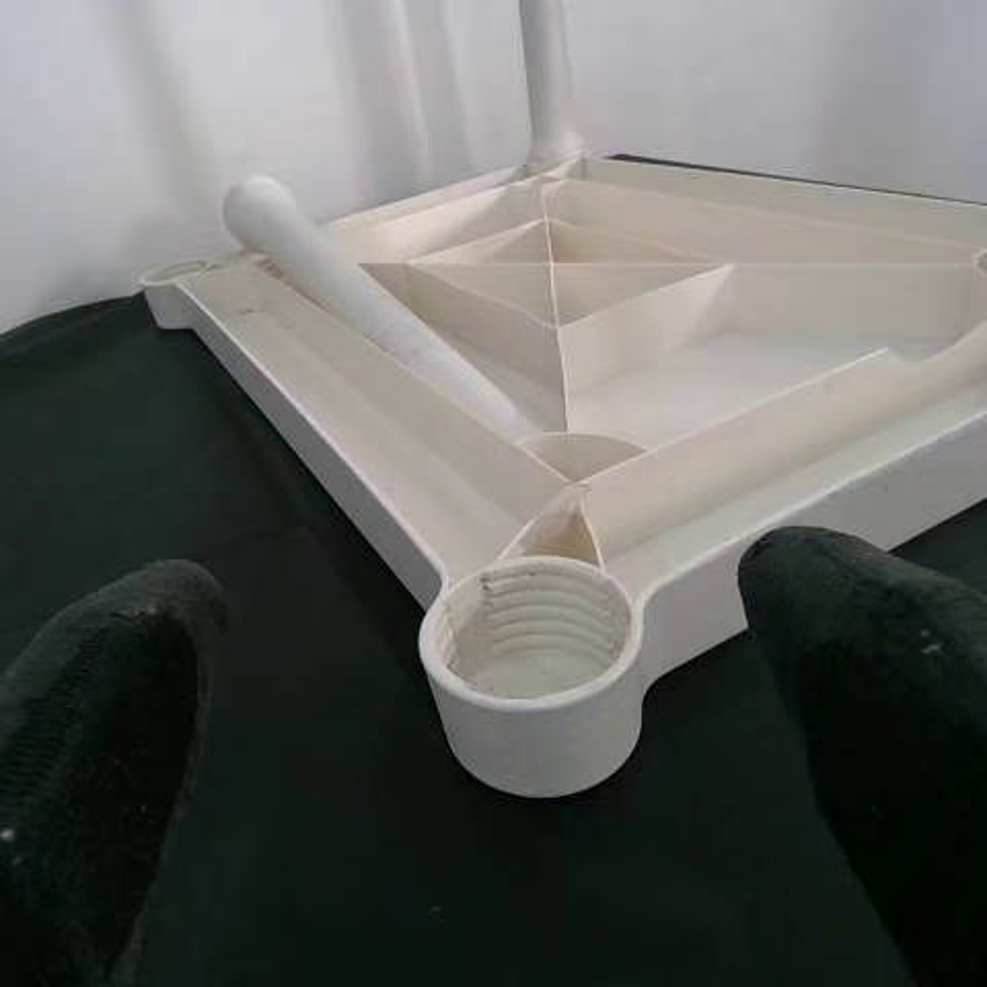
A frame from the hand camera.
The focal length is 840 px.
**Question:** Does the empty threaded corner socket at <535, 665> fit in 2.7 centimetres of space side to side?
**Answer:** Nope.

